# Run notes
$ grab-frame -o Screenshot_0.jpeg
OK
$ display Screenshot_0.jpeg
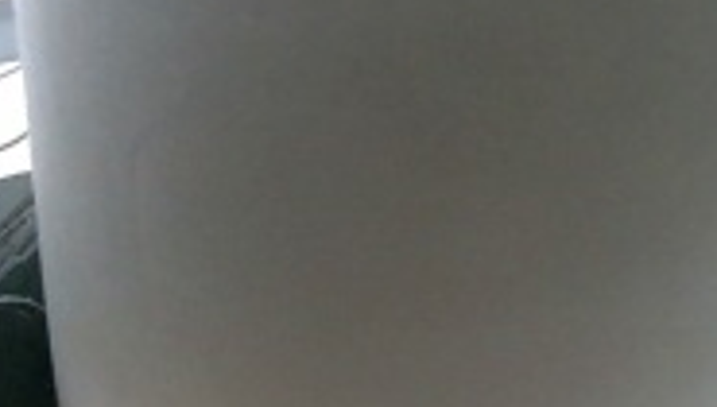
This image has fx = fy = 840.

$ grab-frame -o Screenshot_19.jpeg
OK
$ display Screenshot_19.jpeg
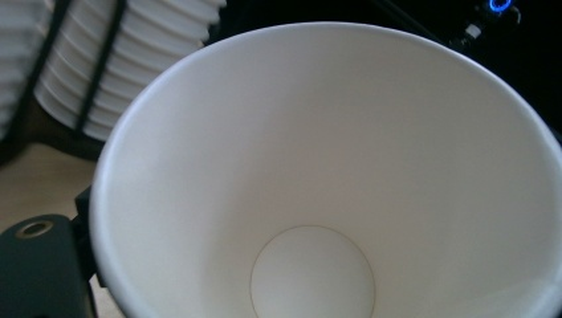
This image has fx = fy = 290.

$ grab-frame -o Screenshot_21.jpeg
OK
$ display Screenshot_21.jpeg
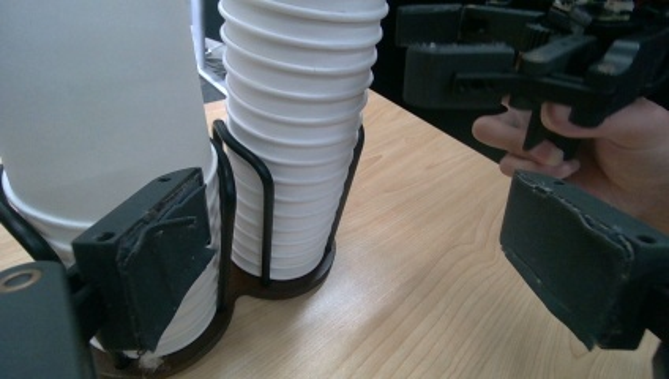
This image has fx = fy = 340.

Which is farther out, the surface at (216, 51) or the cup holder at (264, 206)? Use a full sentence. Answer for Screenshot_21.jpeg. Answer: Given the surface at (216, 51) and the cup holder at (264, 206), the farther one from the lens is the surface at (216, 51).
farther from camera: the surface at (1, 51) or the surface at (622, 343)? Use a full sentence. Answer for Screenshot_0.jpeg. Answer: Of the surface at (1, 51) and the surface at (622, 343), the more remote from the camera is the surface at (1, 51).
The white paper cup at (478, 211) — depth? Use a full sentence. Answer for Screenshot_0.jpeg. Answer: The white paper cup at (478, 211) is at a depth of 4.6 centimeters.
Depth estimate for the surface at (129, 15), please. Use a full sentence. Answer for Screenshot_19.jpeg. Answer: The surface at (129, 15) sits 17.0 centimeters from the camera.
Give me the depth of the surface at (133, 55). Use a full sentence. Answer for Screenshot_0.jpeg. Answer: The surface at (133, 55) has a depth from the camera of 4.8 centimeters.
